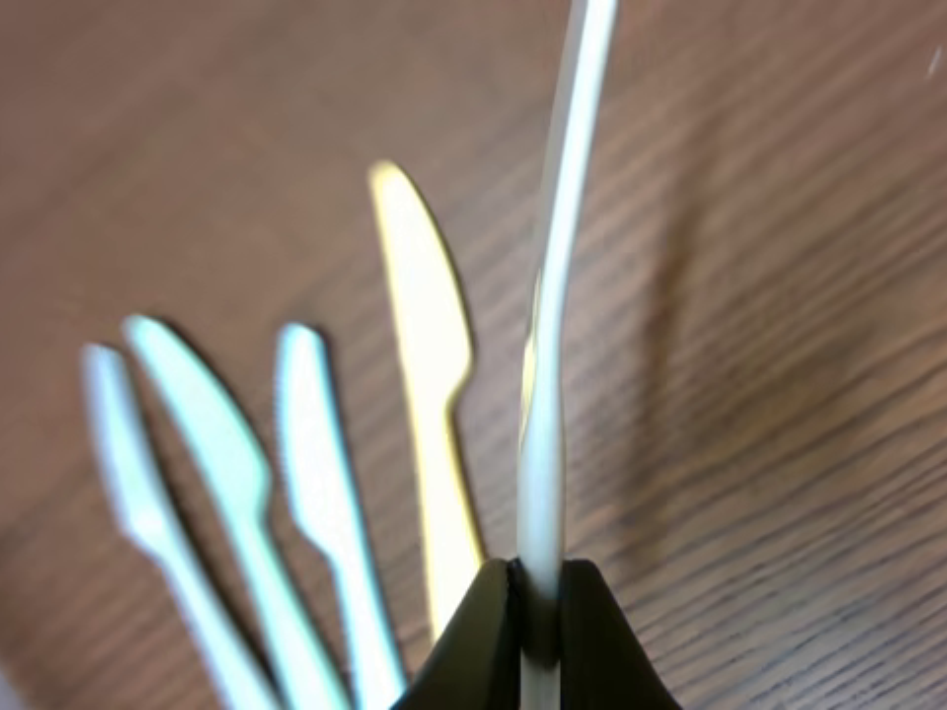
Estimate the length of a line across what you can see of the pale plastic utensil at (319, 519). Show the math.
Real size ≈ 2.4 cm
Opposite edges: (295, 526), (359, 510)
Apparent size = √((359 − 295)² + (526 − 510)²) = 66 px
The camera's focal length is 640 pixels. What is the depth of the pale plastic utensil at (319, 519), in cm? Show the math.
Distance from the camera = focal length × real size / apparent size = 640 × 2.4 / 66 = 23.3 cm
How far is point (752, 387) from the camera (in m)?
0.20
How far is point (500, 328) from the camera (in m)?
0.21
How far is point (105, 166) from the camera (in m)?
0.23
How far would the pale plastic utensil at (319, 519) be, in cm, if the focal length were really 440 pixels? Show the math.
Distance from the camera = focal length × real size / apparent size = 440 × 2.4 / 66 = 16.0 cm
